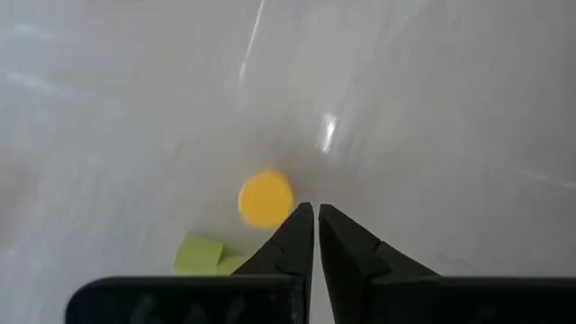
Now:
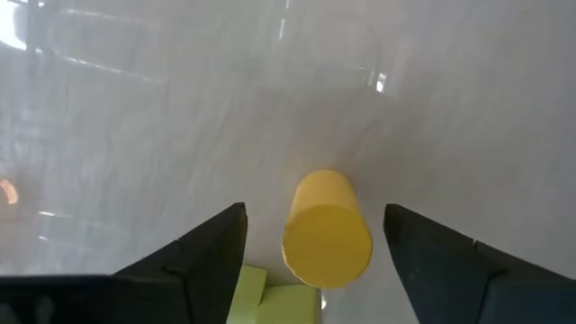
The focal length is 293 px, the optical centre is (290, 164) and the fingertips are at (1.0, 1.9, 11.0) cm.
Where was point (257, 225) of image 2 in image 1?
[217, 209]
